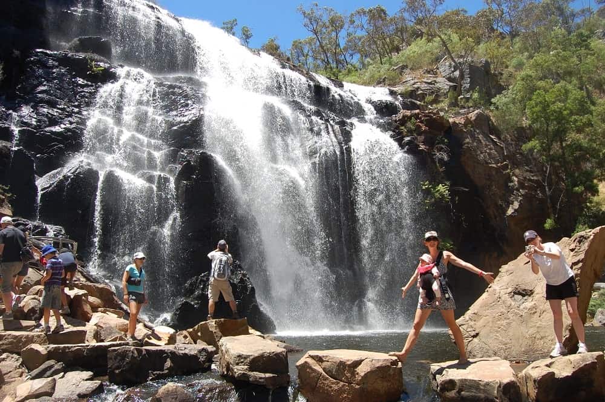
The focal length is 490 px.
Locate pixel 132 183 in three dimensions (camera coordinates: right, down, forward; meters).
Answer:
(-6.23, -0.65, 17.89)

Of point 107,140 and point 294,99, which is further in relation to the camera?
point 294,99

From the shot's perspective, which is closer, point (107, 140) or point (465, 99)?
point (107, 140)

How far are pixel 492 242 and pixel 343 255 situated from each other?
8.76 metres

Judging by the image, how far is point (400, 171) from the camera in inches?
934

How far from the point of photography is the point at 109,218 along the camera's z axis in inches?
676

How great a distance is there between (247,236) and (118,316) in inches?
333

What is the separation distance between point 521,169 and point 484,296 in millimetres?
19401

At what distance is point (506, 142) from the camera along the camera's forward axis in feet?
91.0

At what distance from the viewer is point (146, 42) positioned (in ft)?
90.2

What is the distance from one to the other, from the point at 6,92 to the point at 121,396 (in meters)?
17.6

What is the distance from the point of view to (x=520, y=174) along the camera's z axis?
85.3 ft

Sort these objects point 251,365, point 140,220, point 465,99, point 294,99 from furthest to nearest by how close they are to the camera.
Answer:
point 465,99 → point 294,99 → point 140,220 → point 251,365

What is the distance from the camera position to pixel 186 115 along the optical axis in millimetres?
21172

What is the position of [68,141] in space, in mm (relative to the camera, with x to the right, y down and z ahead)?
(-9045, -2282, 18906)

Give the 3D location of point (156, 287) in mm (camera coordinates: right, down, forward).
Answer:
(-4810, 2850, 16156)

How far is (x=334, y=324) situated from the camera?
1859 centimetres

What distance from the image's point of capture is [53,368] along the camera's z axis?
7492 mm

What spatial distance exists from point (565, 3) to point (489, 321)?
217 ft

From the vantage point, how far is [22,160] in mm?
17188

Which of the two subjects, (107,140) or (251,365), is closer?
(251,365)

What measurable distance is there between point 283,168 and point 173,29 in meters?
13.0

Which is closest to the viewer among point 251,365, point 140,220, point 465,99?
point 251,365
